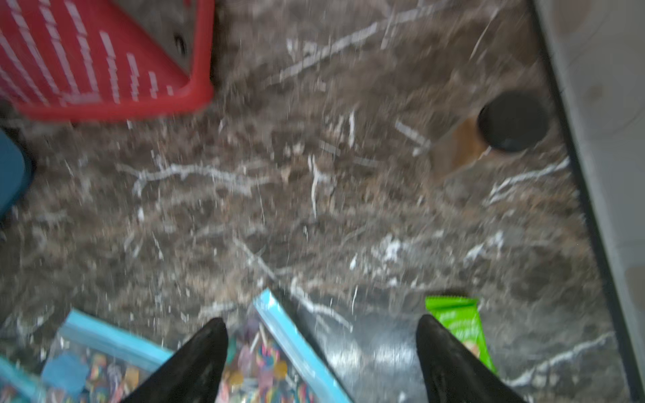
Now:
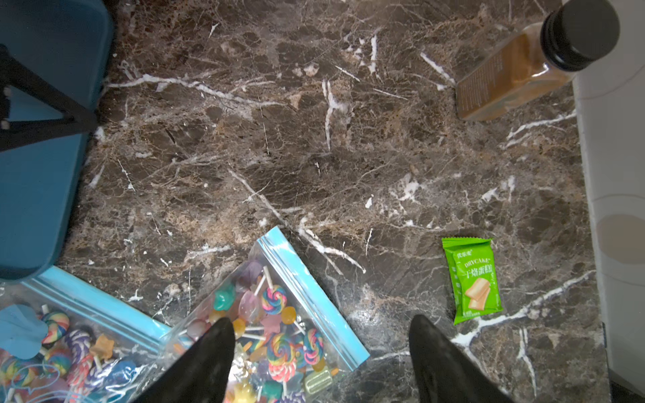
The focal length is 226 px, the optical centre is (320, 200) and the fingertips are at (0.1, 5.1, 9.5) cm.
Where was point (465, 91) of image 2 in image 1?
[438, 155]
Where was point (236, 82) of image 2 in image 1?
[238, 164]
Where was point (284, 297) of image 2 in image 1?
[276, 353]
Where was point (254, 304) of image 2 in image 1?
[250, 359]
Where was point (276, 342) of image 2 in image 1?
[270, 395]
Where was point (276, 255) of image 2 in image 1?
[268, 314]
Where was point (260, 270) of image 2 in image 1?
[256, 328]
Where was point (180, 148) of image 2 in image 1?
[196, 222]
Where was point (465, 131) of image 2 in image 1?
[444, 190]
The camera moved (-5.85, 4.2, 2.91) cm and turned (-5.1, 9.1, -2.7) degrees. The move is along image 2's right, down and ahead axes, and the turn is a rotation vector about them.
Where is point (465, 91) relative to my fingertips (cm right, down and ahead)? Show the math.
In image 1: (438, 155)
Lens distortion: small
Without the rotation = (438, 155) rotated by (5.1, -9.1, 2.7) degrees = (400, 142)
Parallax in x = 400 − 465 = -65 px
Pixels from centre = 400 − 320 = 80 px
Depth = (focal length × move right − pixels from centre × move ahead) ÷ parallax = (226 × (-5.85) − 80 × 2.91) ÷ (-65) = (-1322.1 − 232.8) ÷ (-65) = -1554.9 ÷ (-65) = 23.9 cm
Right of the camera ≈ 15.4 cm
Down from the camera ≈ -10.7 cm
From the fingertips = (right, down, depth) − fingertips = (15.4, -10.7, 23.9) − (0.1, 5.1, 9.5) = (15.3, -15.8, 14.4) cm
Between the fingers? no
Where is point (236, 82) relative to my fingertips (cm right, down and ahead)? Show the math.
In image 1: (238, 164)
Lens distortion: small, but non-square pixels can throw off triangulation
Depth by eye ≈ 23.4 cm
Right of the camera ≈ -8.7 cm
Down from the camera ≈ -11.3 cm
From the fingertips = (right, down, depth) − fingertips = (-8.7, -11.3, 23.4) − (0.1, 5.1, 9.5) = (-8.8, -16.4, 13.9) cm
Between the fingers? no
